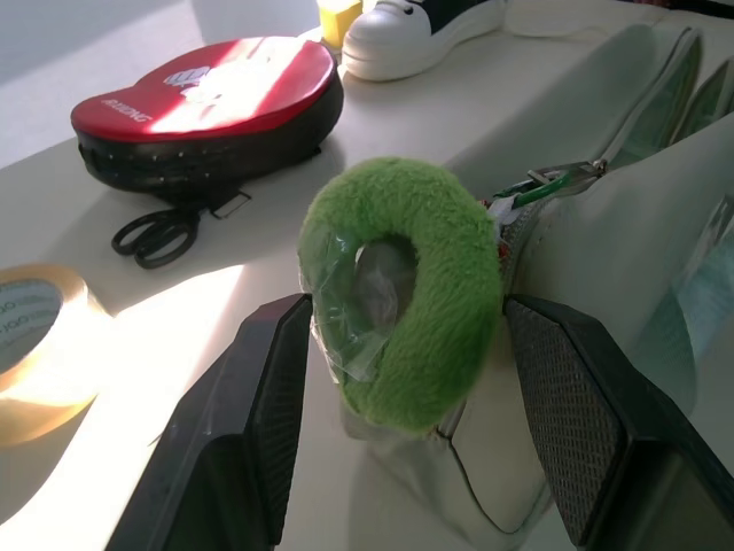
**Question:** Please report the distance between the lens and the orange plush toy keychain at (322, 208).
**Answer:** This photo doesn't show any orange plush toy keychain.

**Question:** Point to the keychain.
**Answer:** (401, 288)

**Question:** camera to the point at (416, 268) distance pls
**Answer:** The point at (416, 268) sits about 114 millimetres away.

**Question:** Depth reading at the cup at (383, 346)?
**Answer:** I'd need a view that shows the cup, and this one doesn't.

